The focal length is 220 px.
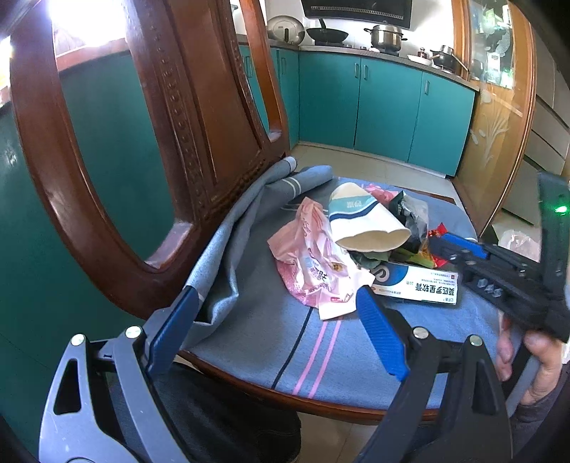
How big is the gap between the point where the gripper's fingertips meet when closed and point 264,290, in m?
0.125

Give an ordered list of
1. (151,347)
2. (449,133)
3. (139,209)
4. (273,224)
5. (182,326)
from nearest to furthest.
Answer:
1. (151,347)
2. (182,326)
3. (273,224)
4. (139,209)
5. (449,133)

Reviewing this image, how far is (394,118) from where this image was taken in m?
1.180

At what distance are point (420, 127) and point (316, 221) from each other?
1470 mm

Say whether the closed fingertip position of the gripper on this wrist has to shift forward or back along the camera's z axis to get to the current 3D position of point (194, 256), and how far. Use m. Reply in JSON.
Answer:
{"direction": "forward", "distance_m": 0.070}

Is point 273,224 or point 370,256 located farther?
point 273,224

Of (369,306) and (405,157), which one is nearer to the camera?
(369,306)

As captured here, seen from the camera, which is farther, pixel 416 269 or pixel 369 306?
pixel 416 269

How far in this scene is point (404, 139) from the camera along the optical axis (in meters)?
1.245

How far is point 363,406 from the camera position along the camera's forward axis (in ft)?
0.448

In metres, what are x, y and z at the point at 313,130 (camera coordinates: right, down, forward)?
(0.281, -0.733, 1.487)

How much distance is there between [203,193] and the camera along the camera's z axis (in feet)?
0.692

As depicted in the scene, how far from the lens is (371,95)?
1151 millimetres

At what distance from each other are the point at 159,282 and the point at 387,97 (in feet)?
5.107

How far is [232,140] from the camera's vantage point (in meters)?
0.251

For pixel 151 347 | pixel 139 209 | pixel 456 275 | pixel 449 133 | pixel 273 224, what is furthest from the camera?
pixel 449 133

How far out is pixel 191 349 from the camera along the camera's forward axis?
0.622 feet

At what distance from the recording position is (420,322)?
19.5 centimetres

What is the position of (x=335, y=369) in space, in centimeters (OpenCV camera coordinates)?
(5.7, 13.4, 17.2)

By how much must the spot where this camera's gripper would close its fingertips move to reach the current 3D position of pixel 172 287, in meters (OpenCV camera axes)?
(-0.092, 0.018, 0.045)

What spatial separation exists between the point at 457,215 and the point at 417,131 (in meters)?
1.241

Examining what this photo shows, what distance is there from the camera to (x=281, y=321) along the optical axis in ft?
0.716

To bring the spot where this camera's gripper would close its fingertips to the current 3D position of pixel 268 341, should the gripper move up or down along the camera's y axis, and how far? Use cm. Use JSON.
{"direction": "down", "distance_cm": 7.9}

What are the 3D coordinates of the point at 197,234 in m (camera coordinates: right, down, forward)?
(-0.077, 0.006, 0.206)

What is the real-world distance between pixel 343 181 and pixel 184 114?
322mm

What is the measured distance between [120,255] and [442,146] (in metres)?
1.749

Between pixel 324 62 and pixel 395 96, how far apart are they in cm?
51.9
